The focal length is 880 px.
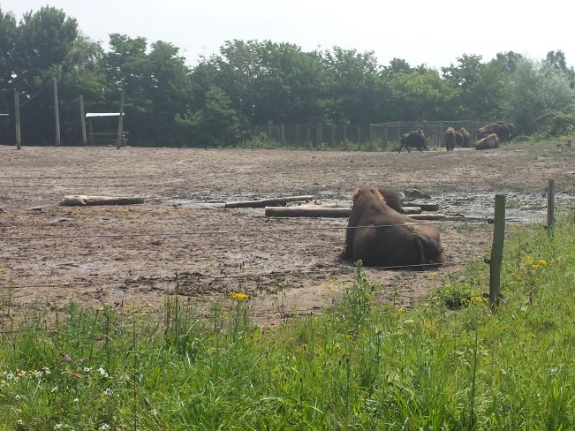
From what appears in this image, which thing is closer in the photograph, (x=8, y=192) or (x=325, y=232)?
(x=325, y=232)

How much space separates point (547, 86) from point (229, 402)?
6720 centimetres

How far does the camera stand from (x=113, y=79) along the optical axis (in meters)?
62.3

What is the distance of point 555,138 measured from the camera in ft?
153

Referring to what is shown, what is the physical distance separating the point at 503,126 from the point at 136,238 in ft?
136

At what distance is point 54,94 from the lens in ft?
183

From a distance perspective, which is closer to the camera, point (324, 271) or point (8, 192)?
point (324, 271)

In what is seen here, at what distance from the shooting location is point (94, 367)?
5192 millimetres

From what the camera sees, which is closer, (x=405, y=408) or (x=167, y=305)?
(x=405, y=408)

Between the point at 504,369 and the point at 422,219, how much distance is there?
9781mm

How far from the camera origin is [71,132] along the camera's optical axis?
56.9m

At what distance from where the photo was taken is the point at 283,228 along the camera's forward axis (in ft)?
46.0

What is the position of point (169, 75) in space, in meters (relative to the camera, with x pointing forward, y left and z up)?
(60.79, 8.14, 9.63)

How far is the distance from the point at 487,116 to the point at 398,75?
9.18 meters

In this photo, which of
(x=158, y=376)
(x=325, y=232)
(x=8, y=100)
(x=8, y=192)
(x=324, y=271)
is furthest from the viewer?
(x=8, y=100)

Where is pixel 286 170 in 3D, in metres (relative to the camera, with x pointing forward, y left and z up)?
(27.98, 0.03, 1.41)

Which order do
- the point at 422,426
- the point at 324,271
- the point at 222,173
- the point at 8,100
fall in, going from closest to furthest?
the point at 422,426
the point at 324,271
the point at 222,173
the point at 8,100

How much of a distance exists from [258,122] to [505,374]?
56.3 metres

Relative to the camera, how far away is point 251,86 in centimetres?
6332

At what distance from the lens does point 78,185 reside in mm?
23067

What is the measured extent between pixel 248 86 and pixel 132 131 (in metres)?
10.2

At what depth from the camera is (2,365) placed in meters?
5.27

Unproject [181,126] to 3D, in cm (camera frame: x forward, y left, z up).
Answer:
(5629, 675, 565)
